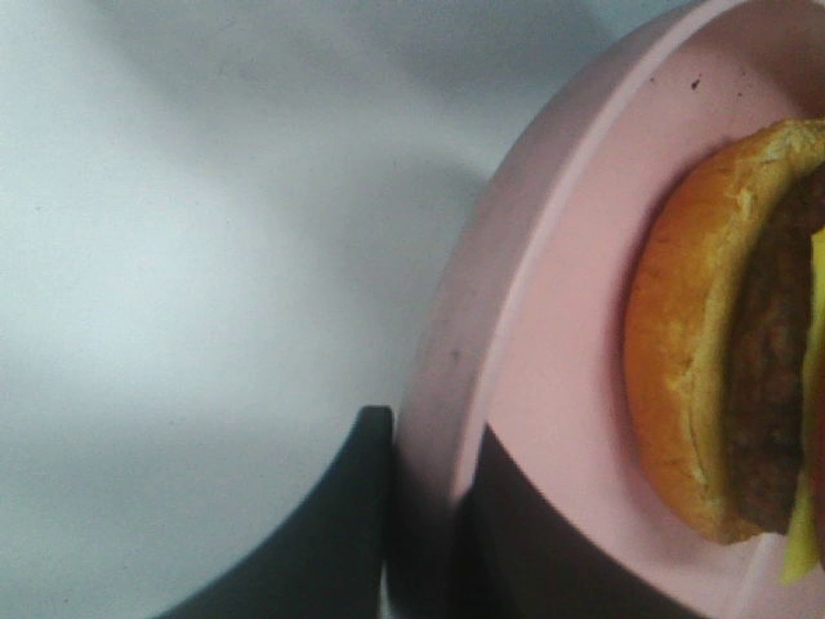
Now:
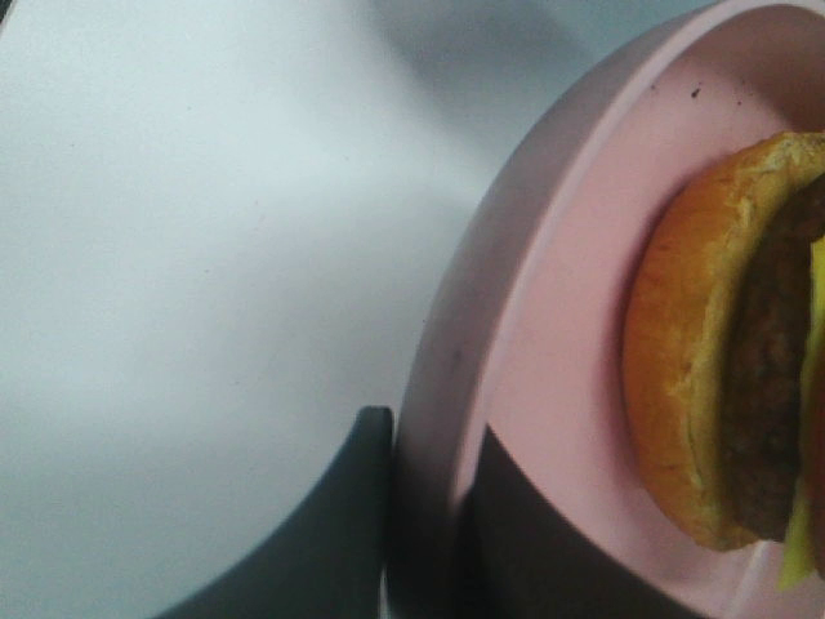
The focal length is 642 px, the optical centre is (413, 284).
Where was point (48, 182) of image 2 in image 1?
out of view
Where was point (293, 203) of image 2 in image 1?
out of view
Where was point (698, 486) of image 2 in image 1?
moved
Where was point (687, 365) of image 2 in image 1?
moved
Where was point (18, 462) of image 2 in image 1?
out of view
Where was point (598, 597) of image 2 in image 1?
on the gripper
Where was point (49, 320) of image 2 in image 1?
out of view
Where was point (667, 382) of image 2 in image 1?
moved
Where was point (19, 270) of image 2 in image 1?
out of view
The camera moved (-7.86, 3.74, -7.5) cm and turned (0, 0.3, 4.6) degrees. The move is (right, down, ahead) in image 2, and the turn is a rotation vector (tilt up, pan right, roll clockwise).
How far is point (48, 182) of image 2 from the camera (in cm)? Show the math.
In image 1: out of view, so can't triangulate
Depth ≈ 18.2 cm
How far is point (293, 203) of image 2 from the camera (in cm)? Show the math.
In image 1: out of view, so can't triangulate
Depth ≈ 23.1 cm
